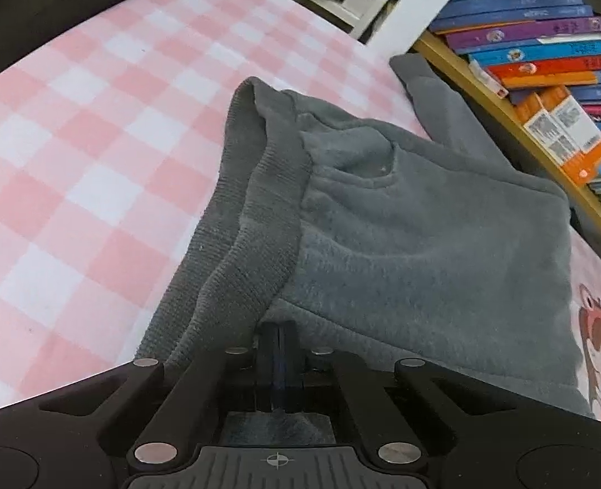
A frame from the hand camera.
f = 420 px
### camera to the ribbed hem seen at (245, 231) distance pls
roughly 0.173 metres

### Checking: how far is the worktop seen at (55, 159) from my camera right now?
roughly 0.159 metres

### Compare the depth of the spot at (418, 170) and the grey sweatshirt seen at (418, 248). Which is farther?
the spot at (418, 170)

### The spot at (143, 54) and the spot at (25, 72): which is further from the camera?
the spot at (143, 54)

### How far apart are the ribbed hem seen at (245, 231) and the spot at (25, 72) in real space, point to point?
roughly 0.148 metres

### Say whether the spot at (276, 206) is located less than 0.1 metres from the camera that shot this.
no

